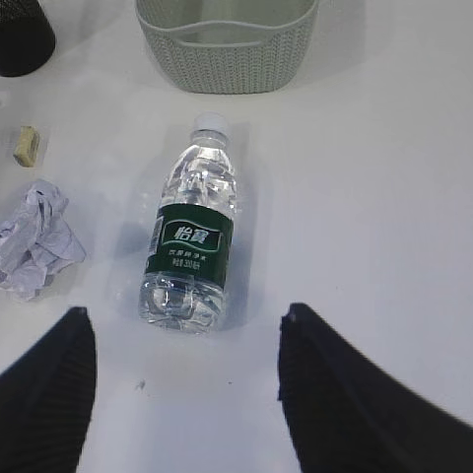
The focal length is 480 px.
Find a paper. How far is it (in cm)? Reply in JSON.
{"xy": [33, 243], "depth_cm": 37.5}
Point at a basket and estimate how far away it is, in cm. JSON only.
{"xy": [216, 46], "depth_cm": 38.6}
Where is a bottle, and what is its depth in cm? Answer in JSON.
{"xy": [189, 248], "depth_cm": 33.8}
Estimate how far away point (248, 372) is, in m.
0.354
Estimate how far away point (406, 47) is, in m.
0.451
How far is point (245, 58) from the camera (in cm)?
39.9
